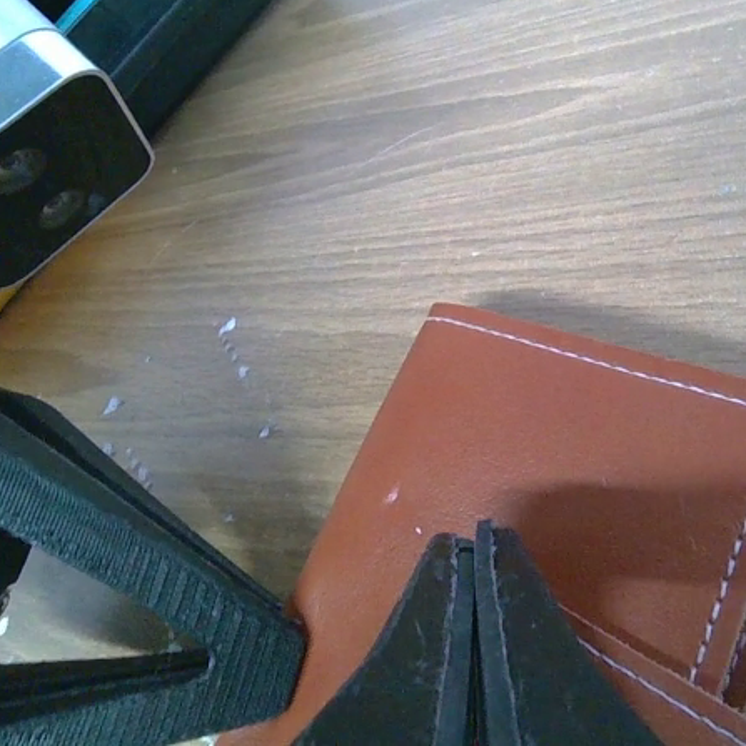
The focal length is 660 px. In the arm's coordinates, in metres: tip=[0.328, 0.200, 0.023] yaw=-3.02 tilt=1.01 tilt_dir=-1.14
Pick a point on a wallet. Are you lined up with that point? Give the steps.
Wallet: at (660, 486)
Going straight down, the gripper lands at: (535, 591)
Gap right in the image ≈ 0.027 m
Gap up in the image ≈ 0.012 m
Image right, in the arm's axes = (cos(yaw), sin(yaw)) = (cos(-3.02), sin(-3.02)) = (-0.993, -0.121)
Image up, in the arm's axes = (-sin(yaw), cos(yaw)) = (0.121, -0.993)
Move = gap right × image right + gap up × image up = 0.027 × (-0.993, -0.121) + 0.012 × (0.121, -0.993) = (-0.025, -0.015) m
Goal = tip + move = (0.328, 0.200) + (-0.025, -0.015) = (0.303, 0.185) m
Length of the move = √((-0.025)² + (-0.015)²) = 0.029 m
Lined up (within 0.02 m)? 0.029 ≥ 0.02, so no
